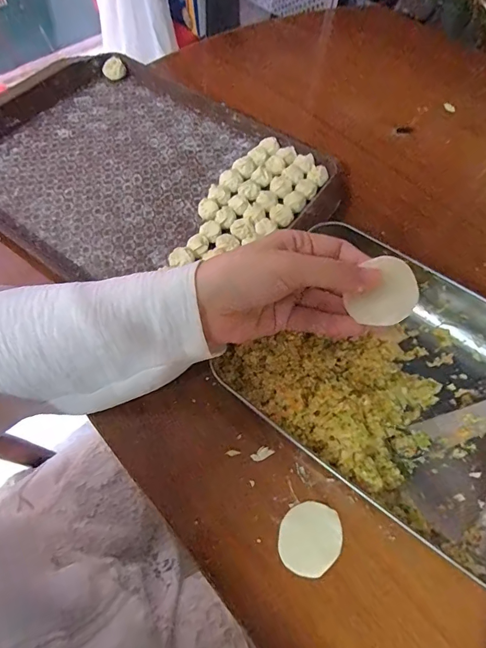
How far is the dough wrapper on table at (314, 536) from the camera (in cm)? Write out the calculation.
Endpoints: (311, 501), (311, 580)
Real size ≈ 5.7 cm
Size in pixels = 580 − 501 = 79 px
Focal length ≈ 410 px
Distance = focal length × real size ÷ size in pixels = 410 × 5.7 ÷ 79 = 29.6 cm
